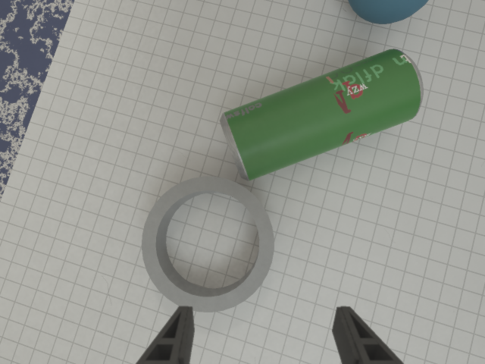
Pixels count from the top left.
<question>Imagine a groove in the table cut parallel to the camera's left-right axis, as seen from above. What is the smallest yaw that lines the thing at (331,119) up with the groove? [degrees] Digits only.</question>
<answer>20</answer>
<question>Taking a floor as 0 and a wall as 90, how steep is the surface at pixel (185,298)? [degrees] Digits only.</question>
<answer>0</answer>
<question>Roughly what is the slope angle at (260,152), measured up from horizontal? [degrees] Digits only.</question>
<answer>32</answer>
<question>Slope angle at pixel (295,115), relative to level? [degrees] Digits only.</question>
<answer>1</answer>
